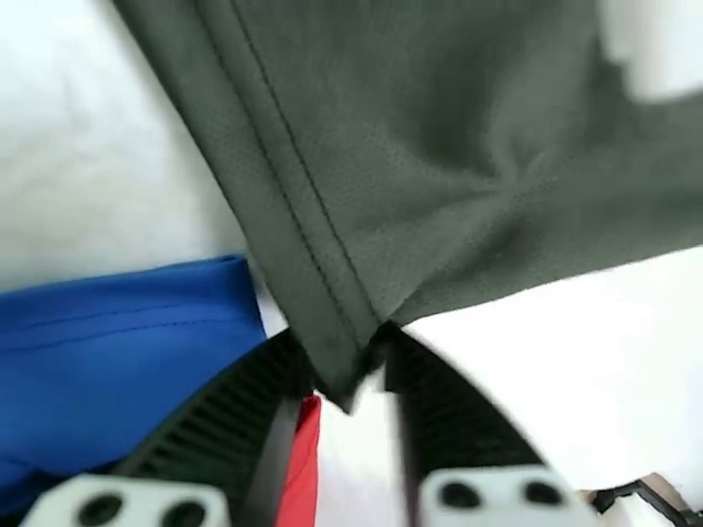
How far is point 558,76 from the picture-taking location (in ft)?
0.43

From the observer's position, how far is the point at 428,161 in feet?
0.44

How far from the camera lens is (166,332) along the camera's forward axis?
145mm

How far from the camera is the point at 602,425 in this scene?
203mm

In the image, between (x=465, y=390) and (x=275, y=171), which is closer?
(x=465, y=390)

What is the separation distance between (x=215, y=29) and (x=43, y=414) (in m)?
0.12

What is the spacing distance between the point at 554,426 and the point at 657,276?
0.07 meters

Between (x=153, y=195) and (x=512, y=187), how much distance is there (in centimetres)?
9.8

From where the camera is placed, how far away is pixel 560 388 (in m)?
0.19

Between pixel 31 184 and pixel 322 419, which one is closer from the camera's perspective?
pixel 31 184

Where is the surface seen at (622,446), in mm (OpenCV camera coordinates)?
(116, 78, 213)

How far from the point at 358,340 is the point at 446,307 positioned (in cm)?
3.3

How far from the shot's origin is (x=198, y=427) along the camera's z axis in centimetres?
9.0

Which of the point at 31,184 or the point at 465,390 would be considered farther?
the point at 31,184

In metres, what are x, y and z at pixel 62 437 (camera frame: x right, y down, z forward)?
(-0.084, 0.051, 0.145)

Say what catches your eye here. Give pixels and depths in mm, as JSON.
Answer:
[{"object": "blue cloth", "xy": [111, 351], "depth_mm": 144}, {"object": "dark shirt", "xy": [439, 144], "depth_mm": 132}]

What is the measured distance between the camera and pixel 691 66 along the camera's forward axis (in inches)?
5.26

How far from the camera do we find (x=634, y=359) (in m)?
0.18
